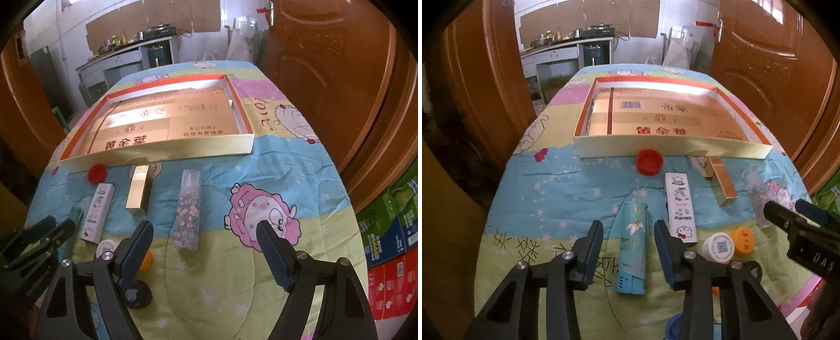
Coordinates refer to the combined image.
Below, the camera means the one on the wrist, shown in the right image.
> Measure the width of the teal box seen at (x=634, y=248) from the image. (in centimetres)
Something like 2.2 centimetres.
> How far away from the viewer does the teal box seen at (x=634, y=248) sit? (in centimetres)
That's 12.0 centimetres.
